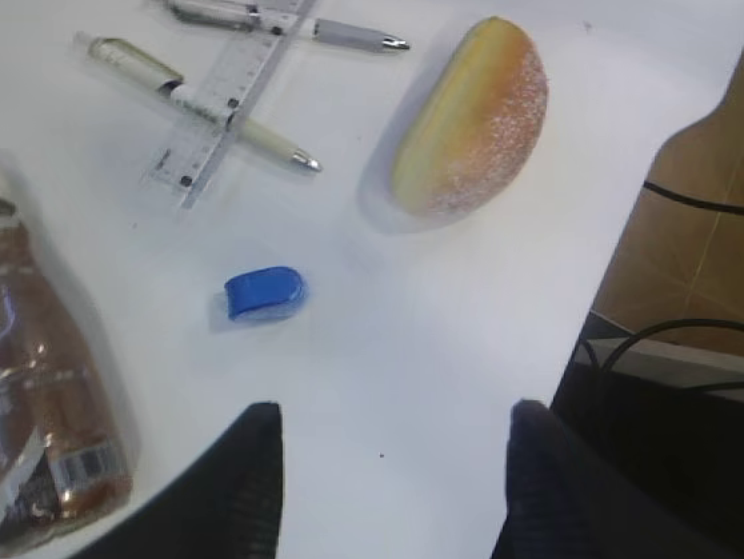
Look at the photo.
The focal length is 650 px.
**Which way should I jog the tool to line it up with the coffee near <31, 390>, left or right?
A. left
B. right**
A.

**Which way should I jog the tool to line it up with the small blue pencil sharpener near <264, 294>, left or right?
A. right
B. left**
B.

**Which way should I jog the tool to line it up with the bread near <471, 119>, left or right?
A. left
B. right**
B.

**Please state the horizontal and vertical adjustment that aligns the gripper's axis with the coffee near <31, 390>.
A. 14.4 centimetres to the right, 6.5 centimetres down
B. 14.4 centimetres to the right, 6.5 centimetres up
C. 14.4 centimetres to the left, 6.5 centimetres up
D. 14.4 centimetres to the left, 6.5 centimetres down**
D.

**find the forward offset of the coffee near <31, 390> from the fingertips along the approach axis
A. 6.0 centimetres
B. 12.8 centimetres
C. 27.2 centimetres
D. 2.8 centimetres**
B.

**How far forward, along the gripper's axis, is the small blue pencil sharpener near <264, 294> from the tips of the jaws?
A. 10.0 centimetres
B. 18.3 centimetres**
B.

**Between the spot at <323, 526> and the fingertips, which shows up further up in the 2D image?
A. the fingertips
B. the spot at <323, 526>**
A.

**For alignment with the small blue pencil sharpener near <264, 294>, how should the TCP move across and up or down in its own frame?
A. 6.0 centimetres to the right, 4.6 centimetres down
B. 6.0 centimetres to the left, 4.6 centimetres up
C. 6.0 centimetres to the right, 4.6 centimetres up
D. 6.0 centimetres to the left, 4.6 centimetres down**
D.

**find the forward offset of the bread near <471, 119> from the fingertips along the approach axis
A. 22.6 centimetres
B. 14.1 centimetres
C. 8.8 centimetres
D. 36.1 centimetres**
A.

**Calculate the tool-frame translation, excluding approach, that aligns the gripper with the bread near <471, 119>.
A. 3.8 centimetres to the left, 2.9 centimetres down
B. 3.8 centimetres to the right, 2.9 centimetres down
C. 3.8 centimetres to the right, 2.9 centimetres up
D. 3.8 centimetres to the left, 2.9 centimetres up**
C.

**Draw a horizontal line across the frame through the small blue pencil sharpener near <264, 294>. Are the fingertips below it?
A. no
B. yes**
B.

